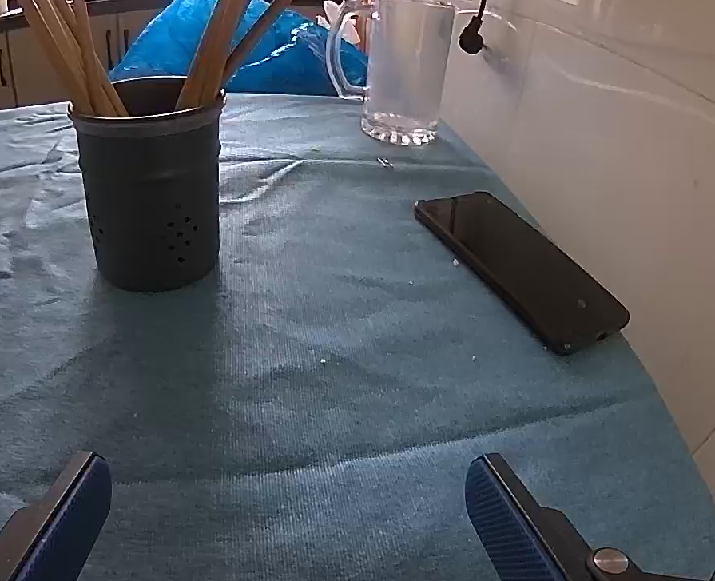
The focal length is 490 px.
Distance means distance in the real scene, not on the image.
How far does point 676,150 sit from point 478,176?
0.628 ft

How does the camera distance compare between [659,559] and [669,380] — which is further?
[669,380]

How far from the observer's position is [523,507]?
0.290 feet

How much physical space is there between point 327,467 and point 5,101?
5.379 feet

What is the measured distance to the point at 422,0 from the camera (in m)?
0.445

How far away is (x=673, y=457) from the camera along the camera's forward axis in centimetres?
21.1

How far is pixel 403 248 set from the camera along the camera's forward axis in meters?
0.323

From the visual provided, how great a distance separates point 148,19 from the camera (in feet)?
3.943

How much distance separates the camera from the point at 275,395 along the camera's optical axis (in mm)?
210

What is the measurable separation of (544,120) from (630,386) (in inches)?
15.61

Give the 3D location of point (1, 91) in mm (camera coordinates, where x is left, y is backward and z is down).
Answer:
(1100, -1166, -668)

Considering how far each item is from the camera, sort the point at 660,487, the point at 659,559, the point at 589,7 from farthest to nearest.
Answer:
the point at 589,7 > the point at 660,487 > the point at 659,559

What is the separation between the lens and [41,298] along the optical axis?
23.2cm

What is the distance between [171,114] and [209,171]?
4.5 cm

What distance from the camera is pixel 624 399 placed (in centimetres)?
24.0

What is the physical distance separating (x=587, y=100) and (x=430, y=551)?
47.9cm

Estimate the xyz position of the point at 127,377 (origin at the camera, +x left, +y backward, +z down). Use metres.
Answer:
(0.104, -0.203, 0.039)

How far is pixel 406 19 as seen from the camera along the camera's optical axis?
0.410 m

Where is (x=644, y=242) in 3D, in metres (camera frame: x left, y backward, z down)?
(-0.271, -0.403, -0.048)

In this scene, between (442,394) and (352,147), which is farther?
(352,147)

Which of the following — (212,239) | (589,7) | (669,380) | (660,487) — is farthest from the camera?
(589,7)

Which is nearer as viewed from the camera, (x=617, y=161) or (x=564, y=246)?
(x=617, y=161)

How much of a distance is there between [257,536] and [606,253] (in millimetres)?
438
